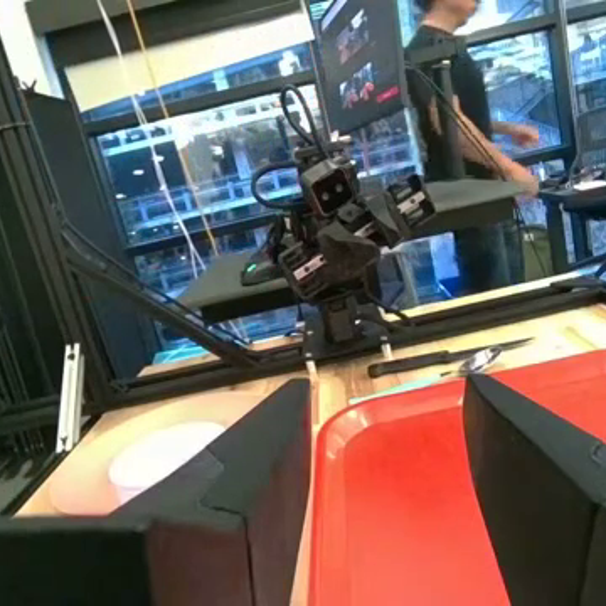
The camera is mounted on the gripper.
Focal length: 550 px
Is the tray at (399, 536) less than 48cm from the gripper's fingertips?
yes
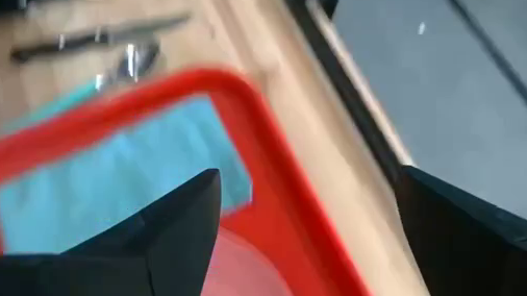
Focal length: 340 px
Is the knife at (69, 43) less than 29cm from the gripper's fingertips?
no
